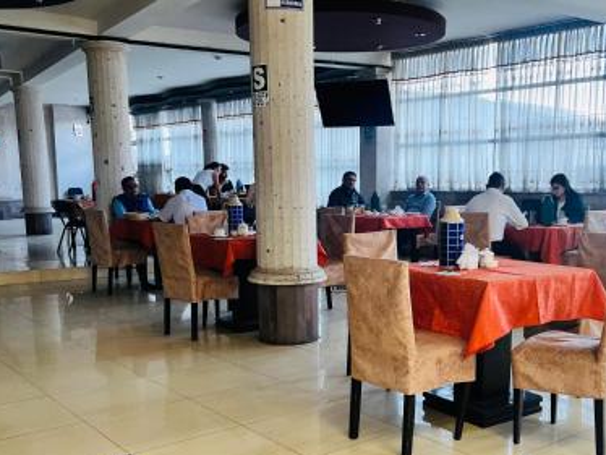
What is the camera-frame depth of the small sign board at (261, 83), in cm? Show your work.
Edge pixels: (259, 64), (261, 106)
True span across the view ≈ 30.7 cm
Span in pixels = √((261 - 259)² + (106 - 64)²) = 42 px
Focal length ≈ 720 px
Distance from the camera = focal length × true span / span in pixels = 720 × 30.7 / 42 = 526.3 cm
